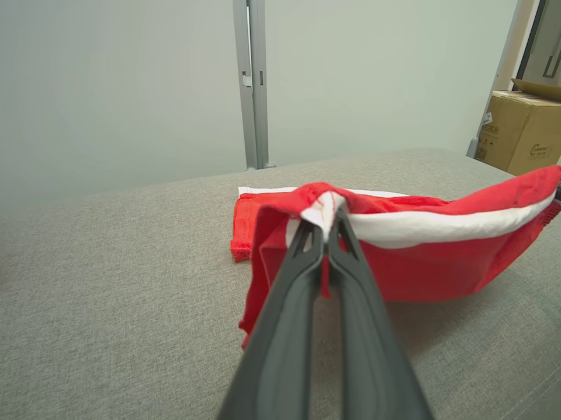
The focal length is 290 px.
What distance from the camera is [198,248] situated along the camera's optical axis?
33.2cm

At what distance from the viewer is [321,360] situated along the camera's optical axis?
8.84 inches

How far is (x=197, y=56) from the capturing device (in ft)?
2.075

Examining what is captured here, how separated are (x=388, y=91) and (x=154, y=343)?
95.6cm

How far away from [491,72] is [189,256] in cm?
131.1

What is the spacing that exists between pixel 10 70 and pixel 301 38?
606mm

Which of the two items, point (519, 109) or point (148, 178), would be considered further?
point (519, 109)

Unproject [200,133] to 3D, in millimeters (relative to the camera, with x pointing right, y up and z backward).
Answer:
(-197, 191, -718)

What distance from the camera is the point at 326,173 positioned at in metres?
0.510

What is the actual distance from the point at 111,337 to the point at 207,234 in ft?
0.462

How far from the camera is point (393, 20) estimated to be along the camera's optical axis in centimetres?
78.1

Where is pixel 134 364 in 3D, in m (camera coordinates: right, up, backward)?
(-0.109, -0.117, -0.225)

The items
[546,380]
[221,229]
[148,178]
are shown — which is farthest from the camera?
[148,178]

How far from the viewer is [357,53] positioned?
0.800m

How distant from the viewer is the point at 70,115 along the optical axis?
22.72 inches

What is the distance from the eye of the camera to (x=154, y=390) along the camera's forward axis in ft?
0.693

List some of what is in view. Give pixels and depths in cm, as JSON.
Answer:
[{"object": "cardboard box", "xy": [530, 132], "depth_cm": 101.9}]

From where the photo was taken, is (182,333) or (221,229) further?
(221,229)
